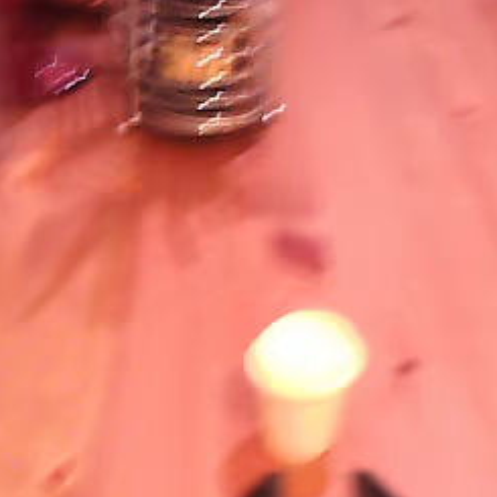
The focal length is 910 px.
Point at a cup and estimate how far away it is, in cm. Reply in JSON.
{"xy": [305, 362], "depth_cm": 29.9}
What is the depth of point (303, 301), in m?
0.399
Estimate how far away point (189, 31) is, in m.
0.471
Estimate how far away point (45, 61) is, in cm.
55.8
